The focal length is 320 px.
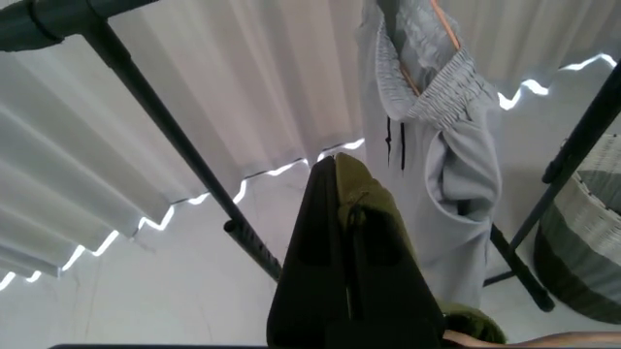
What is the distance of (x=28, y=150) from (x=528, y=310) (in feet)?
5.853

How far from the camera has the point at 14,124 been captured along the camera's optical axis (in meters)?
1.005

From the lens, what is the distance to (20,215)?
4.075 ft

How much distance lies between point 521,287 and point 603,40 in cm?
130.7

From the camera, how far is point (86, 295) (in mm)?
1399

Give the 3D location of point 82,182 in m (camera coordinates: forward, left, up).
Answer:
(1.272, 0.922, -0.028)

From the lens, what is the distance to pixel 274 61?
1.139 meters

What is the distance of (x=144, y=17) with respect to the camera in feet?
3.097

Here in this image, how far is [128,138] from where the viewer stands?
1235mm

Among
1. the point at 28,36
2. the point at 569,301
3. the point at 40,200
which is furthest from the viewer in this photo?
the point at 40,200

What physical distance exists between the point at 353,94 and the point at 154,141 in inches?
33.32

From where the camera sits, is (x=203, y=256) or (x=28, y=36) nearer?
(x=28, y=36)

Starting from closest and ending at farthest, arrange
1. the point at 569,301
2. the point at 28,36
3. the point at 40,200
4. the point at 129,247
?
the point at 28,36 < the point at 569,301 < the point at 40,200 < the point at 129,247

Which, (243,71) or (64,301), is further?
(64,301)

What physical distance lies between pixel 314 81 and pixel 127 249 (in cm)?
119.1

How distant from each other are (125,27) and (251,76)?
1.379 ft

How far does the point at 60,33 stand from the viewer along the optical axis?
26.9cm

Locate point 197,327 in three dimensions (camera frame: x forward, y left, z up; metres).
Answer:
(1.214, 0.431, -0.589)

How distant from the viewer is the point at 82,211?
1.364 metres

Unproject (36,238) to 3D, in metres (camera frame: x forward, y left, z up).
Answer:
(1.359, 1.191, -0.276)

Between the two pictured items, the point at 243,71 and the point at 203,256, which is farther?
the point at 203,256

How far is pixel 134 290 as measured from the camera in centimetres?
136.7

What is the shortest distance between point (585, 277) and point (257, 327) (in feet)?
3.437
